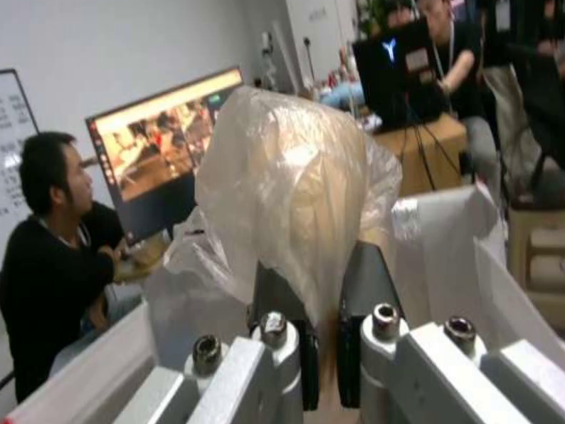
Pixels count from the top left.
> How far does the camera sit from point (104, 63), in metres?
About 3.028 m.
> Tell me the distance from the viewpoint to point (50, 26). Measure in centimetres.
About 259.7 cm.
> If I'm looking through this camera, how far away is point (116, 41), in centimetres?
About 319.0 cm.
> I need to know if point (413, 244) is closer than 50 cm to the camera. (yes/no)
Yes.
